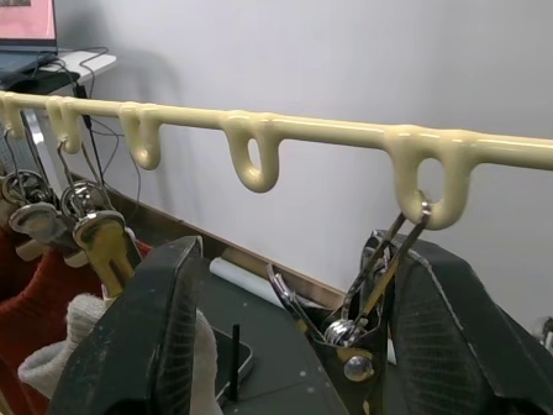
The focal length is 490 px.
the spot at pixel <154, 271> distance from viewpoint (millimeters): 83
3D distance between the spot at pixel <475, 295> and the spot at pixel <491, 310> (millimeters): 4
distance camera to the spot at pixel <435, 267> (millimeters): 83
